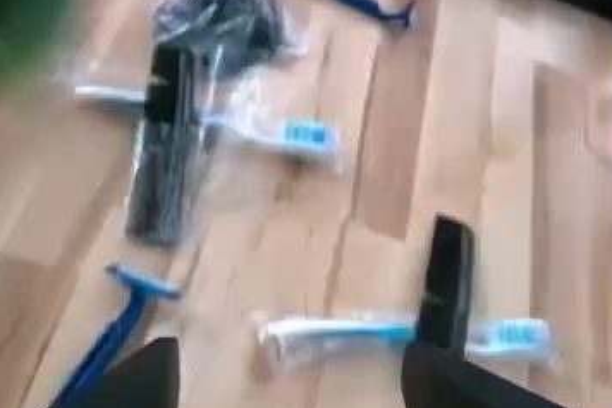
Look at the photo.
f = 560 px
**Question:** From the camera's view, which side of the black stick @ (164, 159), right or left, is nearer to the gripper?
**Answer:** right

**Question:** Would you disagree or agree with calling it a mistake to say the black stick @ (164, 159) is left of the gripper from the camera's view?
**Answer:** disagree

**Question:** Tapping the blue razor @ (112, 334) on its right edge sends it which way, away from the centre or toward the centre of the image?
**Answer:** away from the centre

